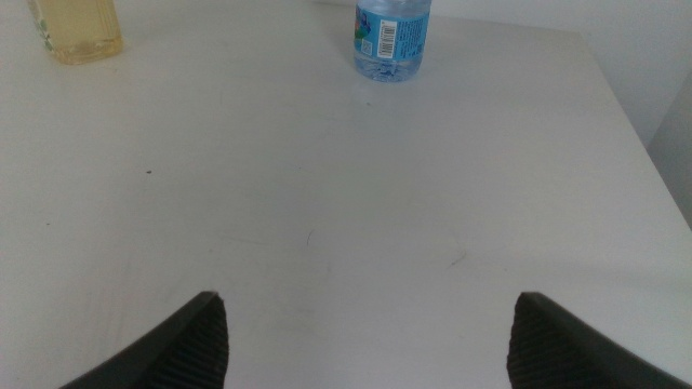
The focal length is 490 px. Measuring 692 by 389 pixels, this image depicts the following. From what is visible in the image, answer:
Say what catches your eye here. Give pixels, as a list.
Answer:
- water bottle (391, 39)

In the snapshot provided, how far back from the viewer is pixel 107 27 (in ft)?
1.463

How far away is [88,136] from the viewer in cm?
36.9

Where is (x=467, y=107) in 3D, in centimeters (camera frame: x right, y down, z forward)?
(11.0, -7.9, 44.4)

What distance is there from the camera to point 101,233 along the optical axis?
11.73 inches

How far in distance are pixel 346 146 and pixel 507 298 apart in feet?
0.551

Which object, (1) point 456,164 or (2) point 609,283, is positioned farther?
(1) point 456,164

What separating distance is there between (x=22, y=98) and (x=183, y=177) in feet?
0.575

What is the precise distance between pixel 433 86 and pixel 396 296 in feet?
0.831

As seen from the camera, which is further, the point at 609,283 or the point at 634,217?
the point at 634,217

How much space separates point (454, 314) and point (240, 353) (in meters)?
0.117

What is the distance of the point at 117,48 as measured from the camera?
46.5cm

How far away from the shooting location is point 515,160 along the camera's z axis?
38.7cm

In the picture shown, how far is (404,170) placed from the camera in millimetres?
367

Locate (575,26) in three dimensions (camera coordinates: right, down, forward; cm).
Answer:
(27.4, -20.0, 58.6)

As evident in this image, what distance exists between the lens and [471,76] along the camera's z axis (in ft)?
1.606

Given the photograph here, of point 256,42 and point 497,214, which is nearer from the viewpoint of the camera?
point 497,214

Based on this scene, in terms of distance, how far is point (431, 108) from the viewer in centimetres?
43.8
